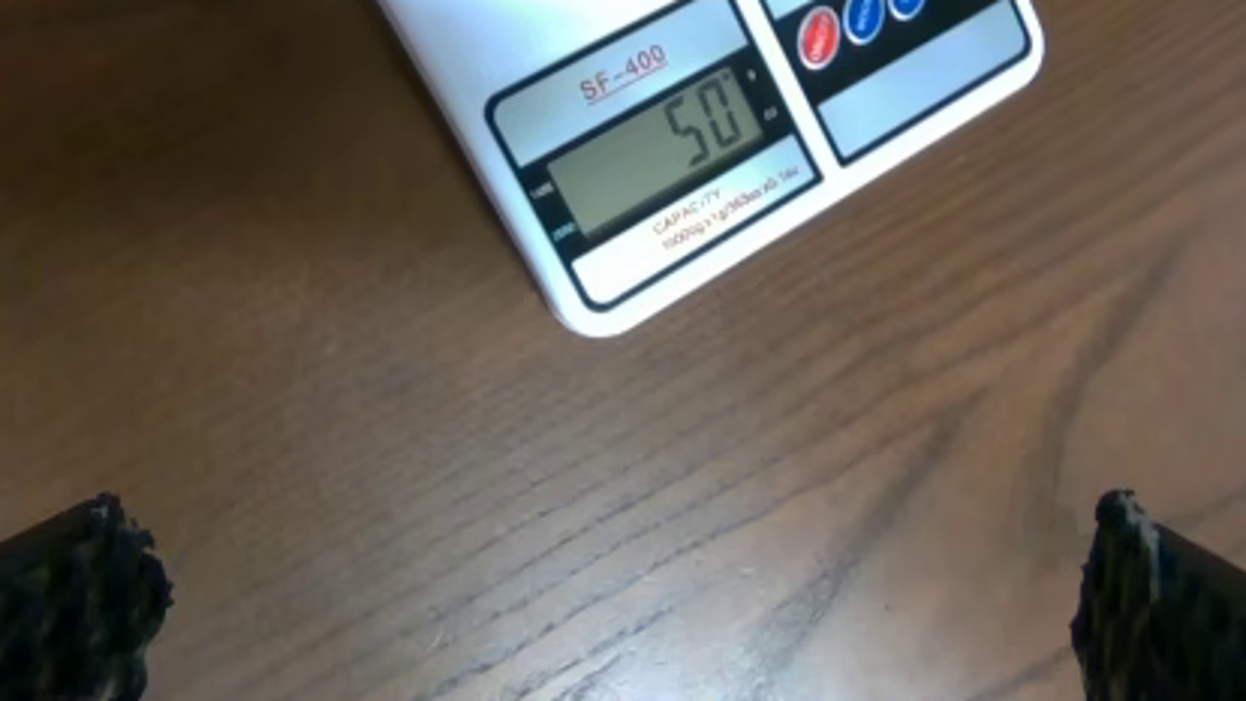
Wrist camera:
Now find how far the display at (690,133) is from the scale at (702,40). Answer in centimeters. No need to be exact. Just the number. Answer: 2
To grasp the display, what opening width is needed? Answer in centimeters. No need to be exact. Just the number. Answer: 2
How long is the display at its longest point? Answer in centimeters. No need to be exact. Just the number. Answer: 5
